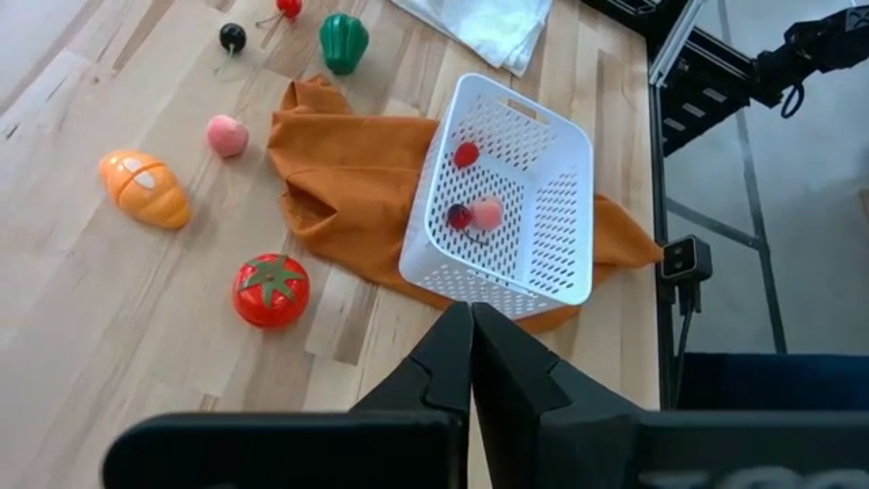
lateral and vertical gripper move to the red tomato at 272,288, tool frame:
left by 5 in and down by 3 in
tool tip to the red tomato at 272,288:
9 in
